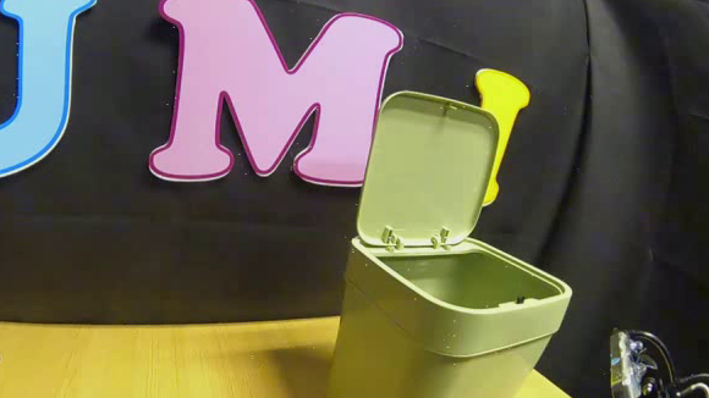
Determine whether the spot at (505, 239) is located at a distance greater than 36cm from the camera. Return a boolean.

true

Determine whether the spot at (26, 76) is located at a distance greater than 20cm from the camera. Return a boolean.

true

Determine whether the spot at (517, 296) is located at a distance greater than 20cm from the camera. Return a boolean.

true

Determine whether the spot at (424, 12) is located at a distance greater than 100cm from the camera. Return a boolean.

false

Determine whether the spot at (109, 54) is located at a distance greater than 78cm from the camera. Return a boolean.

false

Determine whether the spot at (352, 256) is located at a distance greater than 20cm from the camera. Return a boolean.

true

